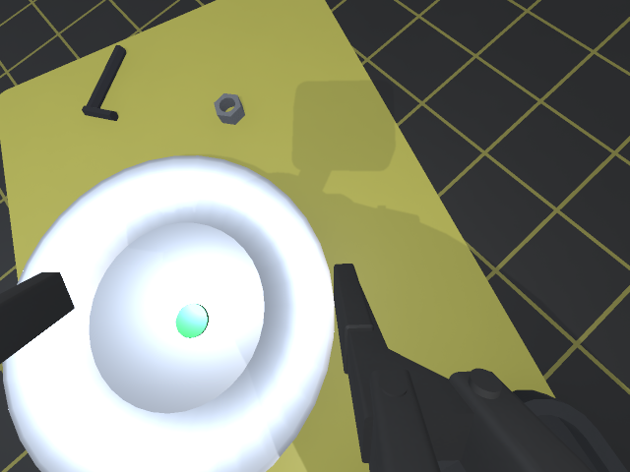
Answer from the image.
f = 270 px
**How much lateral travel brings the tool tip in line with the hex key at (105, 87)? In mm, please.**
left by 136

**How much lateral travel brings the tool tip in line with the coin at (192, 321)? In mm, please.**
left by 41

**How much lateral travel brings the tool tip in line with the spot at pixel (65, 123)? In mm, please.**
left by 171

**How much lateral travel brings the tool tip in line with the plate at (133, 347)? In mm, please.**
left by 80

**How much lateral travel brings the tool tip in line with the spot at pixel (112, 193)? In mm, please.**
left by 104

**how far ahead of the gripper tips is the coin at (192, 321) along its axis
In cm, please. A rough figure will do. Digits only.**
7

